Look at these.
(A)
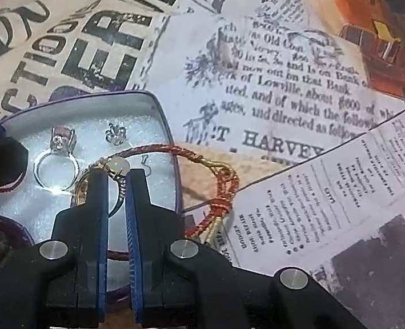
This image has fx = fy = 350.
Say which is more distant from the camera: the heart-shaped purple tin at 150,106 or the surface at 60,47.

the surface at 60,47

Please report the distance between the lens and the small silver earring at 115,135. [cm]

16.1 cm

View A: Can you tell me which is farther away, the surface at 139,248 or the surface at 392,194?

the surface at 392,194

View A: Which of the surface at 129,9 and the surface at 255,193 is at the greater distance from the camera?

the surface at 129,9

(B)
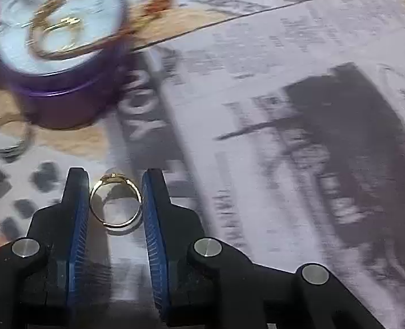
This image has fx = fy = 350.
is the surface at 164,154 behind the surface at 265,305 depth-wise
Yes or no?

yes

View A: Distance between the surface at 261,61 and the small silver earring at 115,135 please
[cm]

11.1 cm

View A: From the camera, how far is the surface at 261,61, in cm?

22.0 cm

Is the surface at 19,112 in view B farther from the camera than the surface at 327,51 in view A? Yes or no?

no

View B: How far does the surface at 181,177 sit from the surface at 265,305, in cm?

7.3 cm

